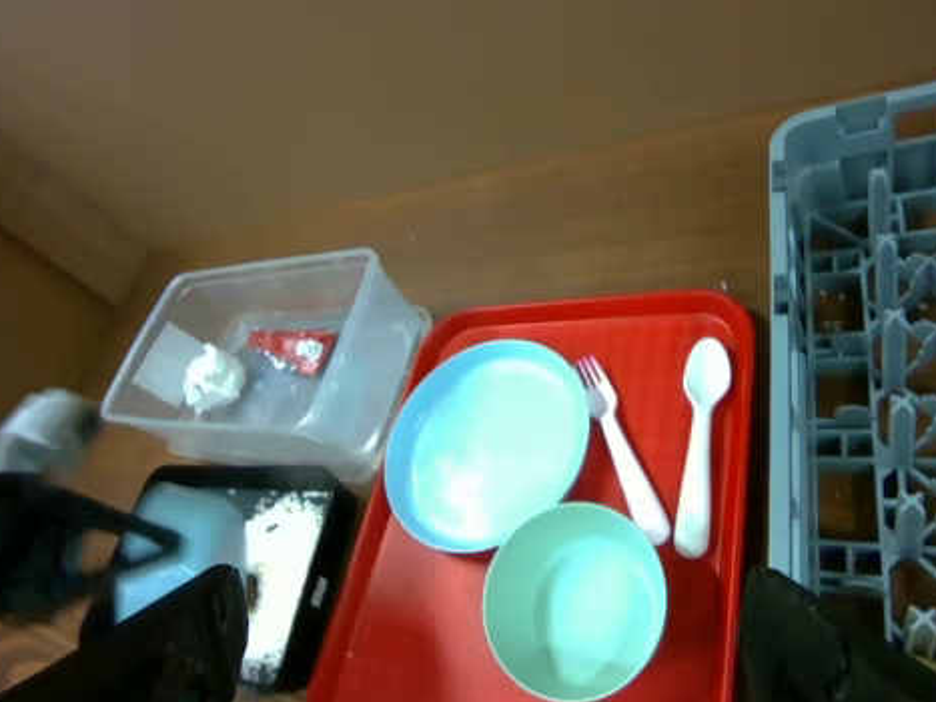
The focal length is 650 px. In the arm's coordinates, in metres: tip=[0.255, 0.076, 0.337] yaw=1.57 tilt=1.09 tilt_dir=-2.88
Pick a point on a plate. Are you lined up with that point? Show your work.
Plate: pixel (488, 444)
Spot straight below the gripper: below the picture
Gap right in the picture: about -0.174 m
Gap up in the picture: about 0.220 m
Picture right, in the arm's axes = (cos(yaw), sin(yaw)) = (cos(1.57), sin(1.57)) = (0.001, 1.000)
Picture up, in the arm's axes = (-sin(yaw), cos(yaw)) = (-1.000, 0.001)
Move = gap right * picture right + gap up * picture up = -0.174 * (0.001, 1.000) + 0.220 * (-1.000, 0.001) = (-0.220, -0.174) m
New position = tip + move = (0.255, 0.076) + (-0.220, -0.174) = (0.035, -0.098) m
Length of the move = sqrt((-0.220)^2 + (-0.174)^2) = 0.280 m
Lined up (within 0.02 m)? 0.280 >= 0.02, so no
